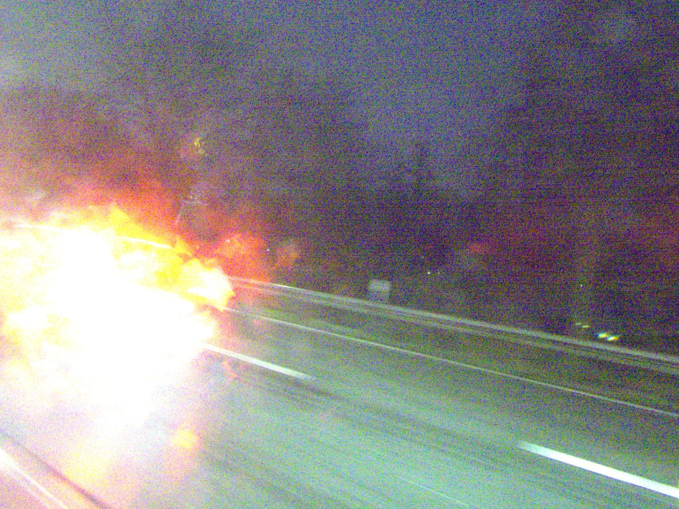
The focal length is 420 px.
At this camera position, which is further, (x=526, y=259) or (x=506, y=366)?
(x=526, y=259)

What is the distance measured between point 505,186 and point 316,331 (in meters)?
6.01

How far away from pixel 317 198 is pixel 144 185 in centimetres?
1756

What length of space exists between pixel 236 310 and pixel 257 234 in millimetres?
7145

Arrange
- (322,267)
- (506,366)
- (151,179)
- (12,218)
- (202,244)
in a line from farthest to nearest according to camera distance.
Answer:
(12,218) > (151,179) > (202,244) > (322,267) > (506,366)

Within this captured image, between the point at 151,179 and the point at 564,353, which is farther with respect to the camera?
the point at 151,179

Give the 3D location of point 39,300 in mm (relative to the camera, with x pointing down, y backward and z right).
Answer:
(495, -4755, -3325)

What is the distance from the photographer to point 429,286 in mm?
13646

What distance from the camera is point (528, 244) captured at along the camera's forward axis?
1287 inches

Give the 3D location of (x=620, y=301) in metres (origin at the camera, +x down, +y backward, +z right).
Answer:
(1.15, -10.35, 7.12)

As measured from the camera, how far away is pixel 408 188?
152 feet

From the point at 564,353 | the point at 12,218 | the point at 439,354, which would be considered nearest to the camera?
the point at 564,353

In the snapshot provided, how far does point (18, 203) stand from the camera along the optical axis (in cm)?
2925

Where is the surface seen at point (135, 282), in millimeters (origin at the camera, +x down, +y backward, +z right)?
(276, -4248, -2030)

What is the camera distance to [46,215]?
26.3 m

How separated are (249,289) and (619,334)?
32.5 feet

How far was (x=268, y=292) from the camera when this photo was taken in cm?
1111

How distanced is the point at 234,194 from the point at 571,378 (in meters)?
16.7

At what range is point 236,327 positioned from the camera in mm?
8804

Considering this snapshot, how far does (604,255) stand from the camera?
1245 centimetres

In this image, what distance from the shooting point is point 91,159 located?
91.7 feet

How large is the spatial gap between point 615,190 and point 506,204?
9.89ft
